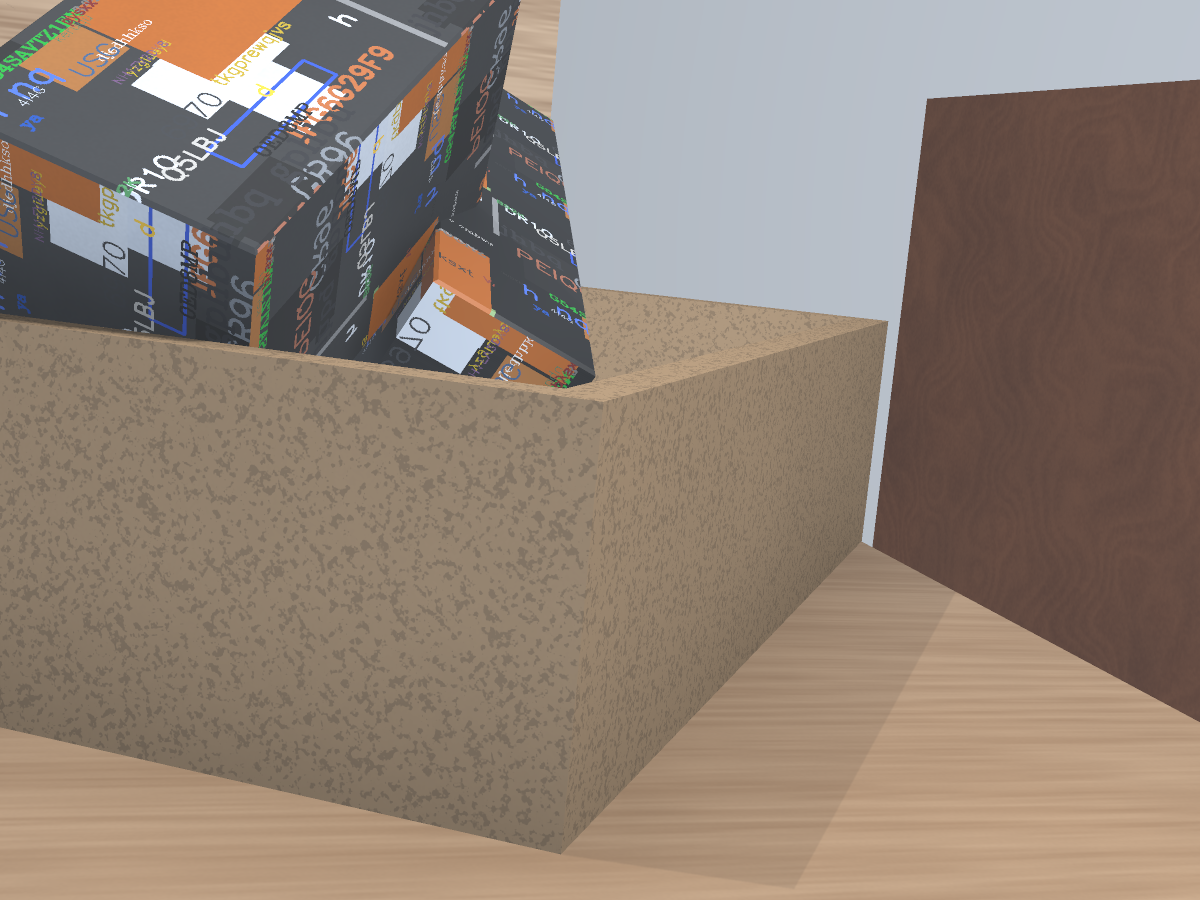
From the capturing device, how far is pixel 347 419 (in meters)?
0.27

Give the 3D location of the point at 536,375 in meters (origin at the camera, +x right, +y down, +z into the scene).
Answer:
(-0.014, -0.016, 0.353)

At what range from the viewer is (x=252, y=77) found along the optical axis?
30.4 centimetres

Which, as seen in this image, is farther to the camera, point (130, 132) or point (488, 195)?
point (488, 195)

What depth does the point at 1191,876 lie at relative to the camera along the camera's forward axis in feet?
0.92

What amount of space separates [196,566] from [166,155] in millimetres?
73

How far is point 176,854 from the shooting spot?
24.9cm

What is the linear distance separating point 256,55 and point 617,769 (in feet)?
0.50

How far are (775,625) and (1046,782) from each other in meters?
0.11

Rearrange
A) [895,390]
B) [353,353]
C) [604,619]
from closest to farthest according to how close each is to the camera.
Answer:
[604,619], [353,353], [895,390]

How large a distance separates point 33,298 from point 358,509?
0.09 meters

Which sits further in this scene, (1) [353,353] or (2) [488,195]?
(2) [488,195]

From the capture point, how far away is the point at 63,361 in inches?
11.12

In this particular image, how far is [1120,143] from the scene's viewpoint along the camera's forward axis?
78.9cm

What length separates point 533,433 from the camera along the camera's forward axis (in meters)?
0.26

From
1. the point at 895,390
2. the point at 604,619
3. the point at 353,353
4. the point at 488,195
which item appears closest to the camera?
the point at 604,619

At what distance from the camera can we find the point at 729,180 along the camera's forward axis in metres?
4.46

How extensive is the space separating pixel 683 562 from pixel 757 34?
4243 millimetres

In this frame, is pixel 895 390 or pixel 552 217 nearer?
pixel 552 217

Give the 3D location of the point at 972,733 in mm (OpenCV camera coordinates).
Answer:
(80, 61, 347)

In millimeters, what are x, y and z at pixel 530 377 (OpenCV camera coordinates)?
(-15, -16, 353)

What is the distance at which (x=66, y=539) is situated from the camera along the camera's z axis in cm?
28.7

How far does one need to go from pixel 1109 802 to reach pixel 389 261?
0.607 feet
